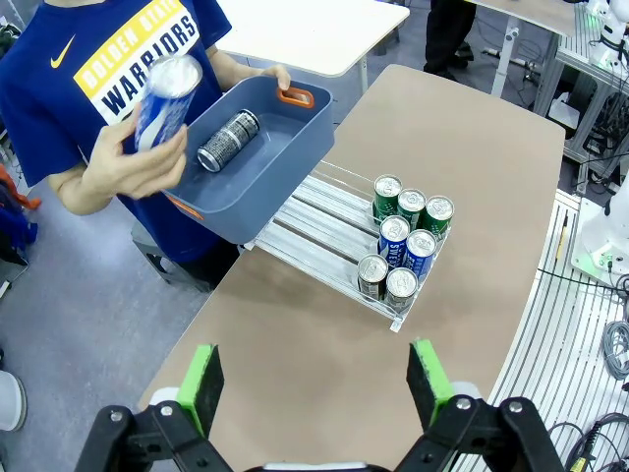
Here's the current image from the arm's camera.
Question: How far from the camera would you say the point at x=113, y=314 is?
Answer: The z-distance from the camera to the point at x=113, y=314 is 1.74 meters.

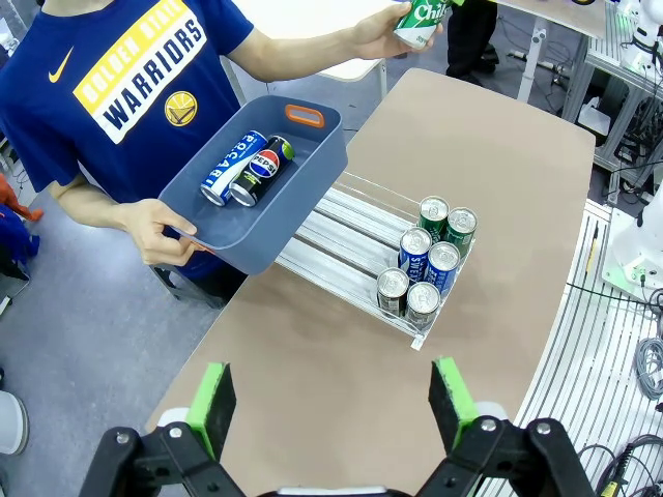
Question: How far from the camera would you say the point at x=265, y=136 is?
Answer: The z-distance from the camera to the point at x=265, y=136 is 0.65 meters.

